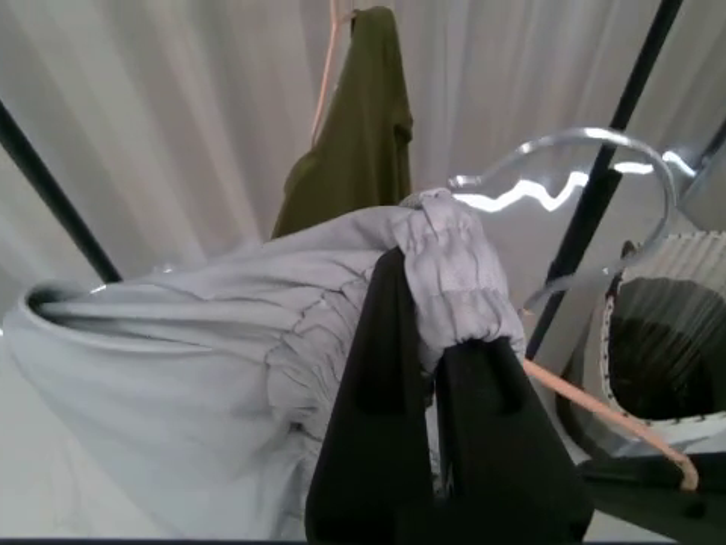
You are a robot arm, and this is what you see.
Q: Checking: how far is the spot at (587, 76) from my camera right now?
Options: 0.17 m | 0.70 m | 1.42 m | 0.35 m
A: 1.42 m
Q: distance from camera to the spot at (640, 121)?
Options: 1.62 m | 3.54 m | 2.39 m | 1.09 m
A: 1.62 m
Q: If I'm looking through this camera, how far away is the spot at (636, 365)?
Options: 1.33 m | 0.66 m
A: 1.33 m
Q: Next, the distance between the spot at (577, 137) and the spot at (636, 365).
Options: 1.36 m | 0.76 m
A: 0.76 m
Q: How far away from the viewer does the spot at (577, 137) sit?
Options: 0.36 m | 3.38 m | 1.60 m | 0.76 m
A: 1.60 m
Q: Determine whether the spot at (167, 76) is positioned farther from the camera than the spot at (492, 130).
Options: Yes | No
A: No
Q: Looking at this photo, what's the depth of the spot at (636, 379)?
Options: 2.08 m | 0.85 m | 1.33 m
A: 1.33 m
